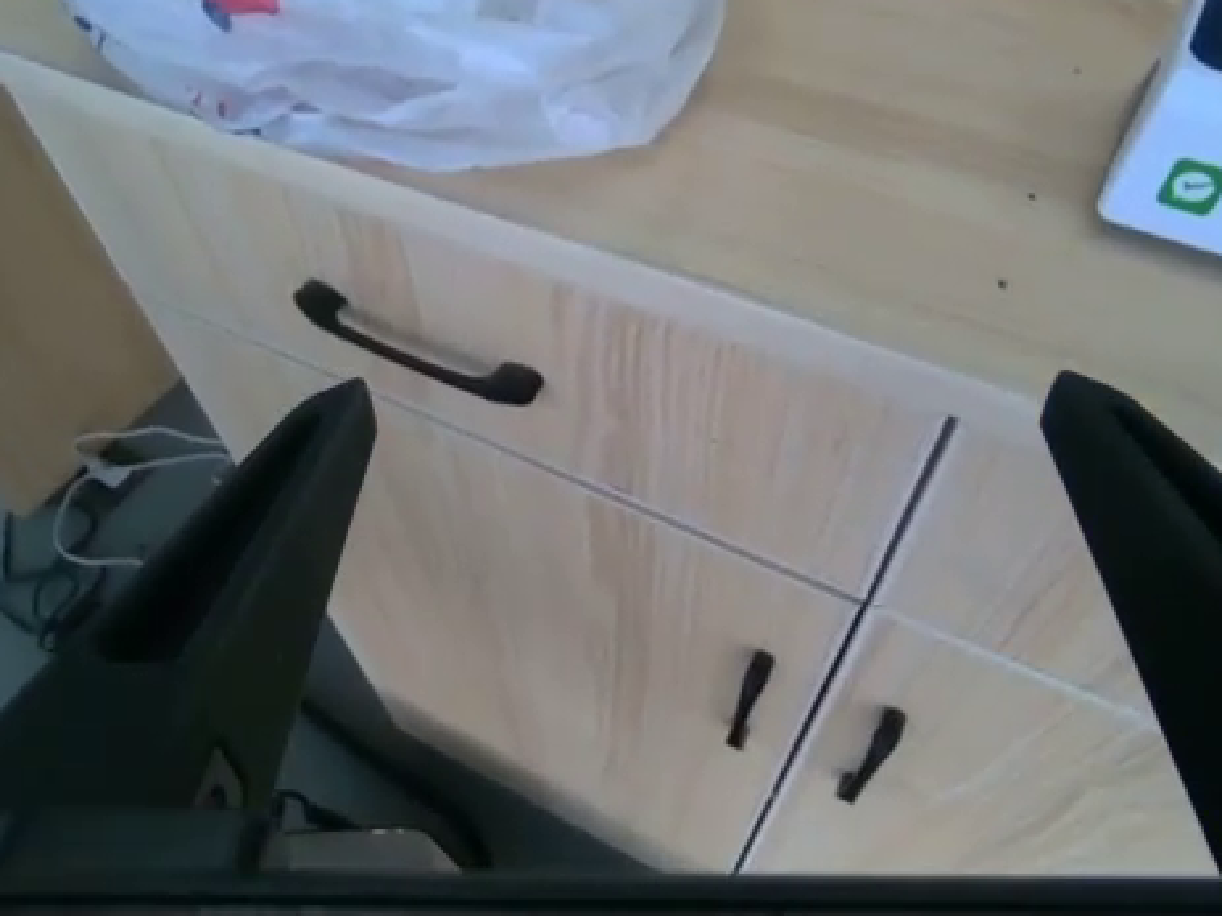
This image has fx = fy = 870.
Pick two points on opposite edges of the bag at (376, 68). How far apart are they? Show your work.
True span ~ 21.2 cm
Endpoints: (114, 68), (706, 68)
Span in the image = 706 - 114 = 592 px
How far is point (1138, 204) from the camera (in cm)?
30.0
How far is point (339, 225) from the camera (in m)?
0.342
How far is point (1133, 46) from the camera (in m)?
0.375
